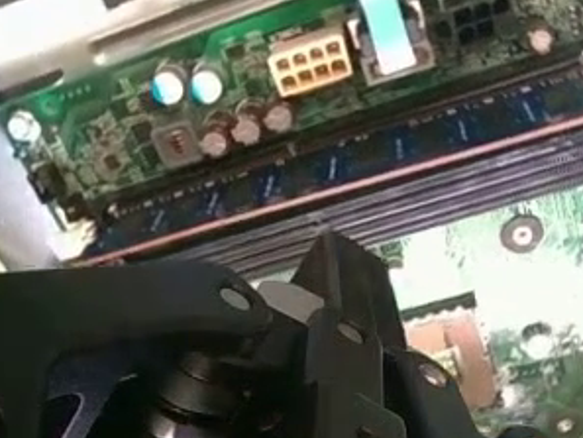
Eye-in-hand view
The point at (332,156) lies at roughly 0.191 m from the camera.
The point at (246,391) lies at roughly 0.109 m from the camera.
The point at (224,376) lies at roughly 0.107 m from the camera.
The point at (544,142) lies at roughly 0.199 m from the camera.
